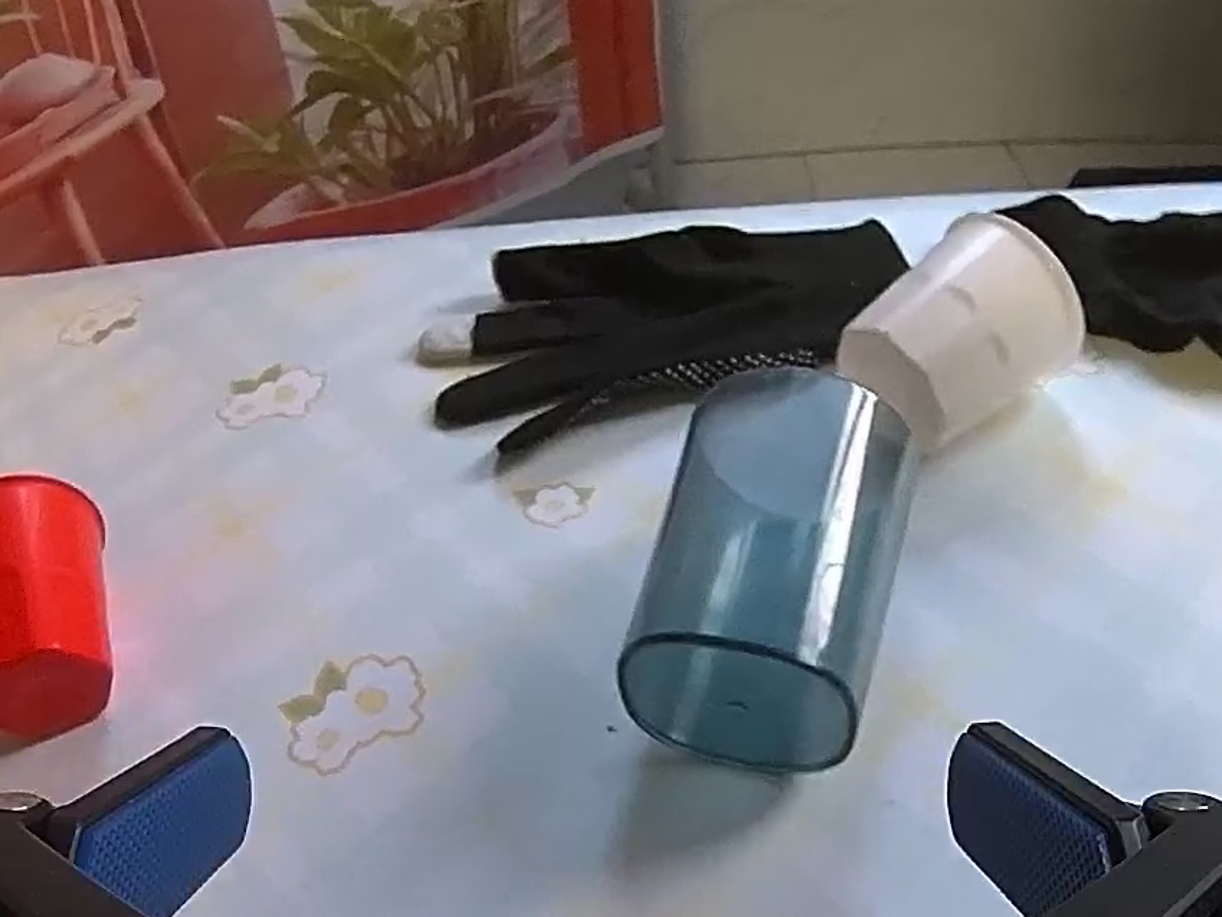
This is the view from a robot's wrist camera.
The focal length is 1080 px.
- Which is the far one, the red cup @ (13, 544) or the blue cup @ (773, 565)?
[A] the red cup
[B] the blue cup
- [A] the red cup
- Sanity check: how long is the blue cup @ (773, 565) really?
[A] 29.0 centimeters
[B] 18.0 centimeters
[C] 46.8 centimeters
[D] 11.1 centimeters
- [D] 11.1 centimeters
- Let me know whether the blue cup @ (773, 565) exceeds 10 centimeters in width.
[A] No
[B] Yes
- [A] No
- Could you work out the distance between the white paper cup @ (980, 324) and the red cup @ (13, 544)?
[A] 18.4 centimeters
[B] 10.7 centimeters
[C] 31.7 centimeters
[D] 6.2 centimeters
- [C] 31.7 centimeters
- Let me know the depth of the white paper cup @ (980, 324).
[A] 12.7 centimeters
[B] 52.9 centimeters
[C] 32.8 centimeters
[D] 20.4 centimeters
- [C] 32.8 centimeters
